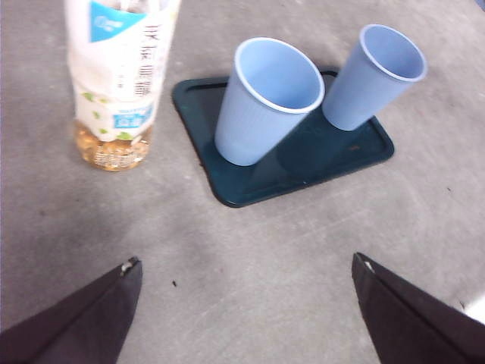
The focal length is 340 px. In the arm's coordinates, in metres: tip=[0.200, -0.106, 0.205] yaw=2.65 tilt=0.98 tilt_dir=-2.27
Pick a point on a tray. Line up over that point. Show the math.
Tray: pixel (317, 153)
Spot straight below the gripper: (180, 348)
Error right in the picture ≈ 0.138 m
Error up in the picture ≈ 0.215 m
Picture right, in the arm's axes = (cos(yaw), sin(yaw)) = (cos(2.65), sin(2.65)) = (-0.882, 0.472)
Picture up, in the arm's axes = (-sin(yaw), cos(yaw)) = (-0.472, -0.882)
Move = error right · picture right + error up · picture up = 0.138 · (-0.882, 0.472) + 0.215 · (-0.472, -0.882) = (-0.223, -0.124) m
Target = tip + move = (0.200, -0.106) + (-0.223, -0.124) = (-0.023, -0.230) m
Distance to move = √((-0.223)² + (-0.124)²) = 0.255 m
Lined up already (within 0.02 m)? 0.255 ≥ 0.02, so no
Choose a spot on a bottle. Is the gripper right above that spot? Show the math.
Bottle: pixel (118, 38)
Spot straight below the gripper: (180, 348)
Error right in the picture ≈ -0.070 m
Error up in the picture ≈ 0.131 m
Picture right, in the arm's axes = (cos(yaw), sin(yaw)) = (cos(2.65), sin(2.65)) = (-0.882, 0.472)
Picture up, in the arm's axes = (-sin(yaw), cos(yaw)) = (-0.472, -0.882)
Move = error right · picture right + error up · picture up = -0.070 · (-0.882, 0.472) + 0.131 · (-0.472, -0.882) = (0.000, -0.149) m
Target = tip + move = (0.200, -0.106) + (0.000, -0.149) = (0.200, -0.255) m
Distance to move = √(0.000² + (-0.149)²) = 0.149 m
Lined up (within 0.02 m)? 0.149 ≥ 0.02, so no
